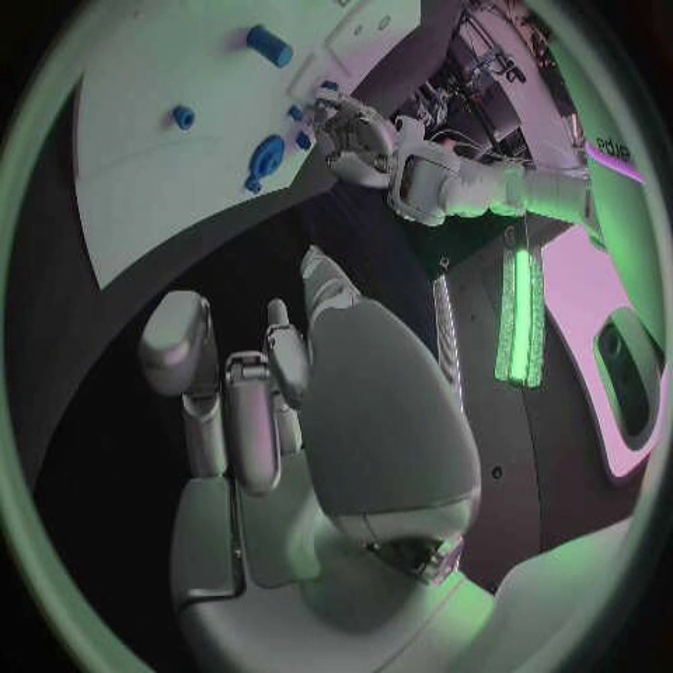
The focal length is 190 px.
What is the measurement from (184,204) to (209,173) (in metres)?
0.041

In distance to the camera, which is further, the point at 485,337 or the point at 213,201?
the point at 485,337

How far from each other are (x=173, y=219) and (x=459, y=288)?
2.594 metres

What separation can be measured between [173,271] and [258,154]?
193 mm

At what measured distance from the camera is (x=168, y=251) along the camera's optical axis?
7.67 inches

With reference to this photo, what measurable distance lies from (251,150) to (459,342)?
206.3cm

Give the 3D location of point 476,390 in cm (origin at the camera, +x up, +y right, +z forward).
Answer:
(-36.5, 122.0, 130.0)

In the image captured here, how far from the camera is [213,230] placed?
27.5 cm

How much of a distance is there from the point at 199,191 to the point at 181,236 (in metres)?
0.070

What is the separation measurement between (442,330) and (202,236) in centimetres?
223.2

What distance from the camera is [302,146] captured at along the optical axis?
257 millimetres

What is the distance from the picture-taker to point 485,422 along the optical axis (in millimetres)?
1109

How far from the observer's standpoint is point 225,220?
11.25 inches

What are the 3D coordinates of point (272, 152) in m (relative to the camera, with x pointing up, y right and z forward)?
(0.208, -0.082, 0.212)

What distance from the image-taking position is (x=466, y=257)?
2.103m

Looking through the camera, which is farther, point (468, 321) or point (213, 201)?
point (468, 321)

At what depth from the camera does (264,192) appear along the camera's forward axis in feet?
1.031

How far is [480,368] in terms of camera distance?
135.6 cm

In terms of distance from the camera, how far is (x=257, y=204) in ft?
1.135

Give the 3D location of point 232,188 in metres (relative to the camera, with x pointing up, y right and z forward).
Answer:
(0.171, -0.143, 0.220)
